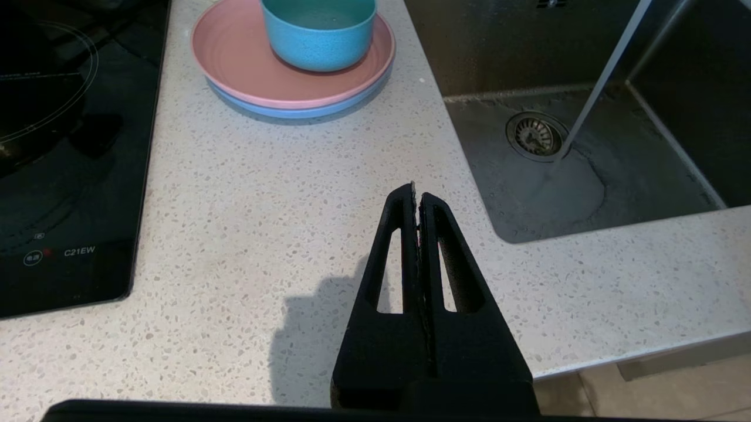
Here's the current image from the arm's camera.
please estimate depth for the drain strainer
Answer: 65.6 cm.
camera to the teal-blue bowl distance pls
Answer: 32.4 cm.
From the pink plate at (241, 65), how far is the drain strainer at (535, 132)?
Answer: 49.7 cm.
I'd like to know the width of the drain strainer.
Answer: 9.8 cm.
